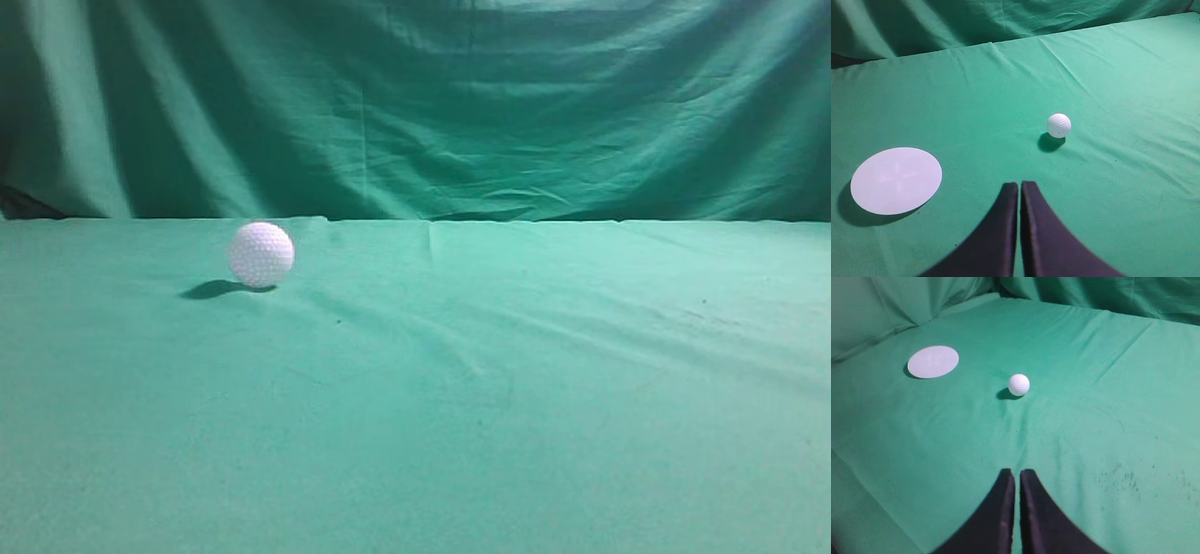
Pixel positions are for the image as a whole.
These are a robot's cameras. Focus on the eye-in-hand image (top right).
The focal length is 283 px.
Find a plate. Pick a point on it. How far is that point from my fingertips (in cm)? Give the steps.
Where the fingertips would meet: pixel (1020, 203), depth ≈ 12.0 cm
Plate: pixel (896, 179), depth ≈ 40.1 cm
Ahead = object depth - fingertip depth = 40.1 - 12.0 = 28.1 cm
Right of the fingertips ≈ -16.9 cm
Down from the fingertips ≈ 4.0 cm
Total distance = sqrt(ahead^2 + right^2 + down^2) = sqrt(28.1^2 + (-16.9)^2 + 4.0^2) = 33.0 cm
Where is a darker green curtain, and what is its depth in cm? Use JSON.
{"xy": [946, 24], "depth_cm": 71.8}
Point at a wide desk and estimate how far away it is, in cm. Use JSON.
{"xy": [1130, 190], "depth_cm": 38.8}
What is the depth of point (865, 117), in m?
0.518
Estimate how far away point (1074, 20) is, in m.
0.827
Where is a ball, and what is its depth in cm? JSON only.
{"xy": [1059, 124], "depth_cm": 44.1}
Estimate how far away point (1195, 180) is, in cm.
40.0
